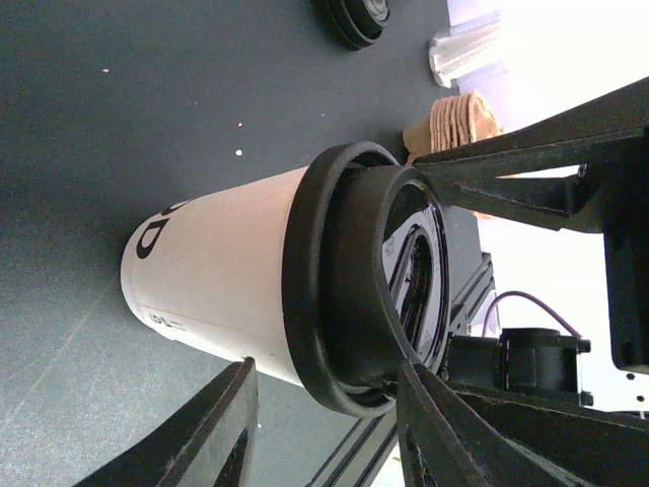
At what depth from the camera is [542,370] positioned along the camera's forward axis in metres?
0.374

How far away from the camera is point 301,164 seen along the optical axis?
0.283 metres

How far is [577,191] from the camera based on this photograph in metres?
0.139

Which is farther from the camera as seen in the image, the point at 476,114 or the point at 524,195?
the point at 476,114

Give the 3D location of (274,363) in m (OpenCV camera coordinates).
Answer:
(-0.014, 0.033, 0.112)

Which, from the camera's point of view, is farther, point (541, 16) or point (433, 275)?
point (541, 16)

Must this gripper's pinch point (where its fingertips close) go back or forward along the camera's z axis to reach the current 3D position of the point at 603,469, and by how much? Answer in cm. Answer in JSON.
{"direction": "back", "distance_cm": 1.9}

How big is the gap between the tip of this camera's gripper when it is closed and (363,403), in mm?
24

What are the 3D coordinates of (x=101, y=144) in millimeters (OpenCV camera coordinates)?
(-96, -44, 170)

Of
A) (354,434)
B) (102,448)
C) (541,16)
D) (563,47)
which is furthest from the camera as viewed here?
(563,47)

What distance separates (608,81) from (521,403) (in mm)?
665

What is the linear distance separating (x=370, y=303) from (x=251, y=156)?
0.174m

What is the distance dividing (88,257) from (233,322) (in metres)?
0.085

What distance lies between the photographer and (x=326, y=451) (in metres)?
0.288

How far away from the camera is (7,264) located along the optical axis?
0.461 ft

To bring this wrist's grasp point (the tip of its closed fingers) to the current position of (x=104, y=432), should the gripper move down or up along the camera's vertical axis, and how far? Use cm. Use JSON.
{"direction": "down", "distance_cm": 4.5}

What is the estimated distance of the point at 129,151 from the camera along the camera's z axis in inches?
7.08

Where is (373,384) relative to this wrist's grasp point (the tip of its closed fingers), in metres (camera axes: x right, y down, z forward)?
(0.012, 0.004, 0.011)

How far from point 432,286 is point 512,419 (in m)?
0.054

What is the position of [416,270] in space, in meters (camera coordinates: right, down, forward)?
(0.030, 0.008, 0.132)

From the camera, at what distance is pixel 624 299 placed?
0.132 m

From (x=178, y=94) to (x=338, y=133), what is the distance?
14.9 cm

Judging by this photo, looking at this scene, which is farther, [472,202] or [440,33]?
[440,33]

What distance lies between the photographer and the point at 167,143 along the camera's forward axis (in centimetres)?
19.6

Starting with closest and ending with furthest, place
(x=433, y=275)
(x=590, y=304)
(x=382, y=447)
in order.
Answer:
(x=433, y=275), (x=382, y=447), (x=590, y=304)

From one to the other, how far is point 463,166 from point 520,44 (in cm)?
48.1

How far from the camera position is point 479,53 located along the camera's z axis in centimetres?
49.4
